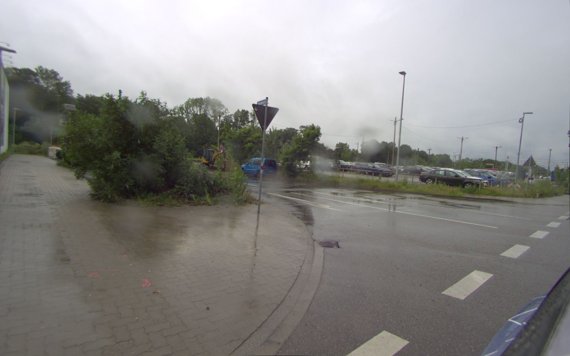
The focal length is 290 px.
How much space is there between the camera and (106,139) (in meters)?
8.13

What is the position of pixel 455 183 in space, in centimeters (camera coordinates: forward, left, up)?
(2310, -1368, -69)

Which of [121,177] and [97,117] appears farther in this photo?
[97,117]

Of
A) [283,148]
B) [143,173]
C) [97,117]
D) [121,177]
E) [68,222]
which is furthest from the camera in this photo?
[283,148]

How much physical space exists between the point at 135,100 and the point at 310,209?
635cm

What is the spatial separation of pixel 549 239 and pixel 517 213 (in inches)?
214

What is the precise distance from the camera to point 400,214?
10182 mm

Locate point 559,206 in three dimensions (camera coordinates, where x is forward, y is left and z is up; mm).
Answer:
(15764, -14897, -1630)

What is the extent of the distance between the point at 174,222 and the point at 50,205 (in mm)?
3207

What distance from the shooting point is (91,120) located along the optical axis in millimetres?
8456

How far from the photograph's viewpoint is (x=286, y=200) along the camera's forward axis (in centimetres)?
1201

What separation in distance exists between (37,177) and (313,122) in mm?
19669

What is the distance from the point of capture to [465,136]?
6468 centimetres

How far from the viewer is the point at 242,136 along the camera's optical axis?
3387 centimetres

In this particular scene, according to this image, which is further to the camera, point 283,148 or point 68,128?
point 283,148

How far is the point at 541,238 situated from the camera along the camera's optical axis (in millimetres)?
7179

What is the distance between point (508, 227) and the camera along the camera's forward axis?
8453 mm

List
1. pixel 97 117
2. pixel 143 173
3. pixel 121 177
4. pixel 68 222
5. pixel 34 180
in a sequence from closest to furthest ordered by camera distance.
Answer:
pixel 68 222
pixel 121 177
pixel 97 117
pixel 143 173
pixel 34 180

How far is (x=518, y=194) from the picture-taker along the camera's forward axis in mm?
20600

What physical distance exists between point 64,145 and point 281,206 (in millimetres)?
6625

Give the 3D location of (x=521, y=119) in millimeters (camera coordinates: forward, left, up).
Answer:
(23836, -19433, 4313)

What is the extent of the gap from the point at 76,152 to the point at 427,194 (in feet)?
63.7
